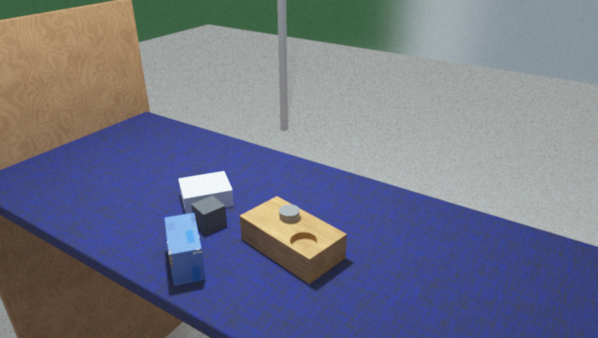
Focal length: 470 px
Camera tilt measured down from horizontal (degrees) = 29°
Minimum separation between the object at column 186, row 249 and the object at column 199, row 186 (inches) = 4 inches
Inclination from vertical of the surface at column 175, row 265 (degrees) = 0°
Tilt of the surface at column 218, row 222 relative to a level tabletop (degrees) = 90°
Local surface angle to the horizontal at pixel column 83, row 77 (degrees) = 90°
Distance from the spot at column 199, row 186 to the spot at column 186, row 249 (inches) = 9 inches
